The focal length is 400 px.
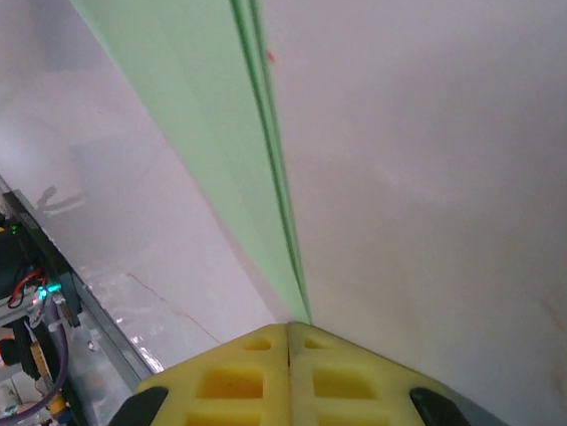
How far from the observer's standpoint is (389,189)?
0.06 metres

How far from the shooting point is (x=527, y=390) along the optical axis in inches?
2.16

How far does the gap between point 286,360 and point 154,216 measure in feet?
0.27

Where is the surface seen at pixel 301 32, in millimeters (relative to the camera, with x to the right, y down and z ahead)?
(3, -29, 62)

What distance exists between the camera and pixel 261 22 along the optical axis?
67mm

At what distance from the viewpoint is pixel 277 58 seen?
0.07 meters

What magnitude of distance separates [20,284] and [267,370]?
0.39m

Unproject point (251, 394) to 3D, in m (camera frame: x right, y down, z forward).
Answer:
(-0.006, 0.034, 0.074)

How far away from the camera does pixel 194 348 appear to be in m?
0.15

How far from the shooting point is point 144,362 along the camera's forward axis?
0.24 metres

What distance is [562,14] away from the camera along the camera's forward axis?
38 mm

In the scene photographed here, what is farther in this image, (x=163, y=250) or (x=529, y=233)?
(x=163, y=250)

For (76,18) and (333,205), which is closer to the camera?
(333,205)

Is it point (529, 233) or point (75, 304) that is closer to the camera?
point (529, 233)

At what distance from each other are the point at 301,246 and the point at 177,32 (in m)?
0.06

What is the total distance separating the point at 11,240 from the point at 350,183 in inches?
16.14

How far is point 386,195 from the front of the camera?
0.06 metres

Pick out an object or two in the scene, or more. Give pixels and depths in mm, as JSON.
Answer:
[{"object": "paper", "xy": [196, 92], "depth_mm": 91}]
